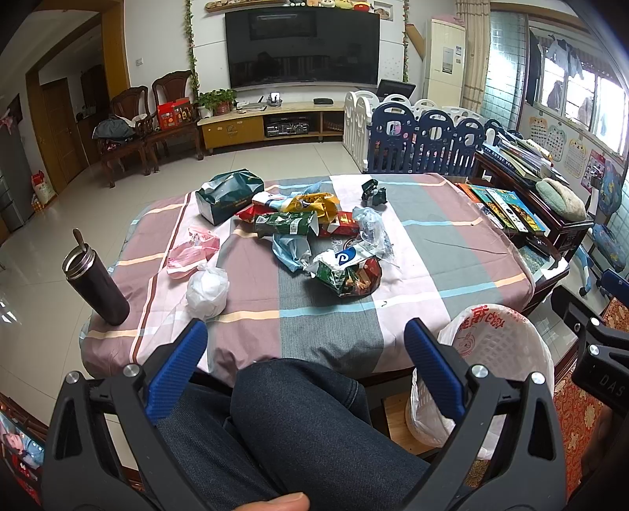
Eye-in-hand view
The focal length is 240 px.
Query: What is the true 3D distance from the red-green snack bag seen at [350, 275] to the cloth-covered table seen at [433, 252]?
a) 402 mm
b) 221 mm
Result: b
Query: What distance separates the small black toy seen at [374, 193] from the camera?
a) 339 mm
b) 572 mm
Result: b
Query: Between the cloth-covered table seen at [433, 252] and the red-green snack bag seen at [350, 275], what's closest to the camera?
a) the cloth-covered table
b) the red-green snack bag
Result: b
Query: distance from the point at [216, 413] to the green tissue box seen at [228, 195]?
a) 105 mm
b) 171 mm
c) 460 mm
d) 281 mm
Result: c
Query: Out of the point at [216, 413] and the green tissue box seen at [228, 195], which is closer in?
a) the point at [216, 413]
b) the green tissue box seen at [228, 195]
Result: a
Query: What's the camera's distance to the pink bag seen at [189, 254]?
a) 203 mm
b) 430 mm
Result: b
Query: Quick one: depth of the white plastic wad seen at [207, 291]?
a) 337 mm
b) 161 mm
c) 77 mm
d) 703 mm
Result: a
